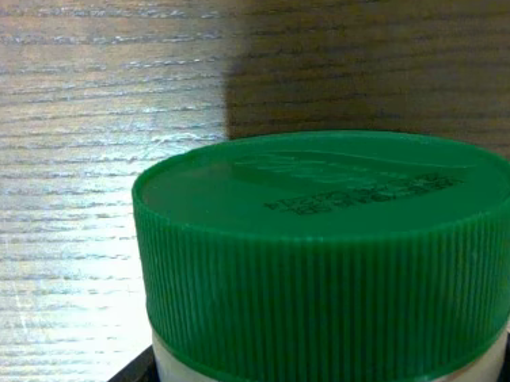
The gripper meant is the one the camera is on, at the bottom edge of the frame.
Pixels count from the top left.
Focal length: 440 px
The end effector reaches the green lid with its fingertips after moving 0.2 centimetres right, 4.5 centimetres up and 2.1 centimetres back.
